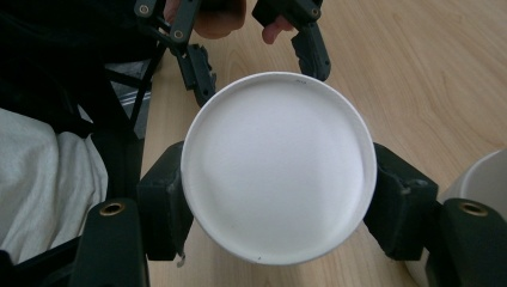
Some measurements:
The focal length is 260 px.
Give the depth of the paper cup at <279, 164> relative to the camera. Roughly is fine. 8 centimeters.
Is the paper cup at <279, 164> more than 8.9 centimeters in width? No
